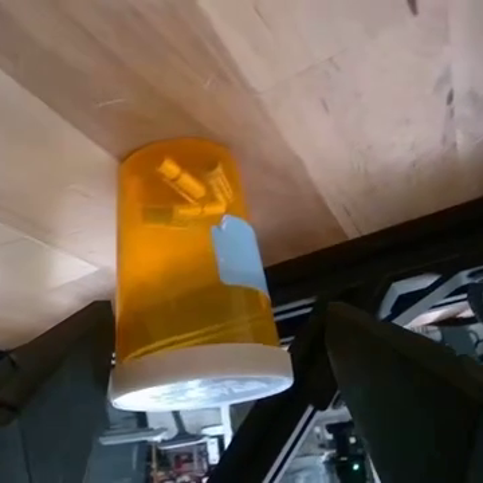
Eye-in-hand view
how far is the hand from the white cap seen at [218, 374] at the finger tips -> It measures 2.1 cm.
